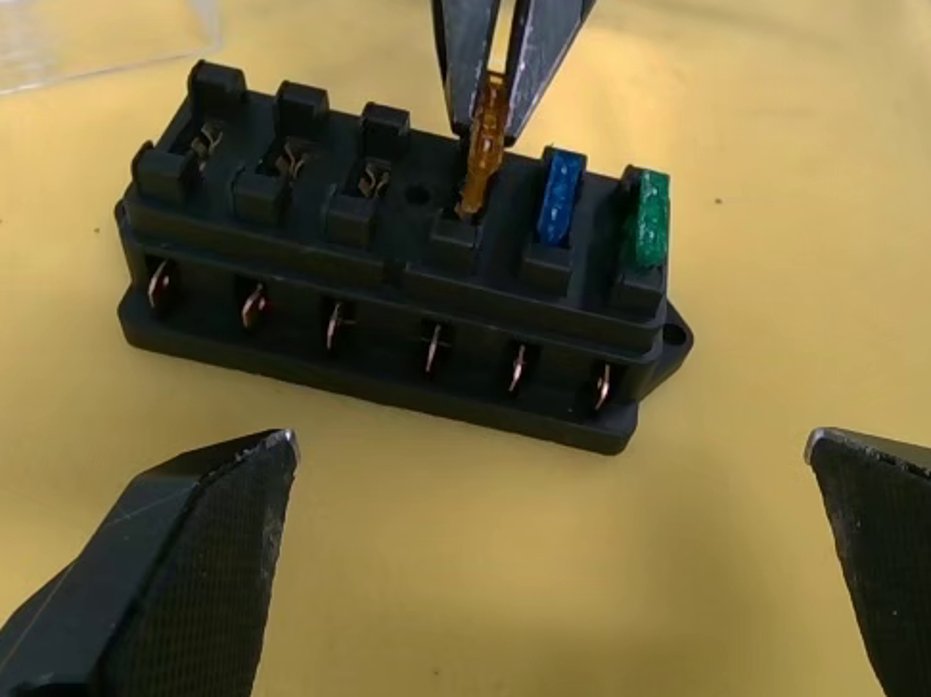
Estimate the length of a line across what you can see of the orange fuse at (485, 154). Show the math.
True size ≈ 2.2 cm
Edges: (474, 215), (500, 74)
Apparent size = √((500 - 474)² + (215 - 74)²) = 143 px
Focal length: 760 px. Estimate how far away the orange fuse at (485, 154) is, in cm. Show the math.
Distance from the camera = focal length · true size / apparent size = 760 · 2.2 / 143 = 11.7 cm
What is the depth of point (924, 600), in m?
0.077
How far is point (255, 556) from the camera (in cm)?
8.6
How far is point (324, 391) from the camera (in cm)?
13.9
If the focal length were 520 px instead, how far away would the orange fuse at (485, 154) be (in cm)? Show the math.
Distance from the camera = focal length · true size / apparent size = 520 · 2.2 / 143 = 8.0 cm
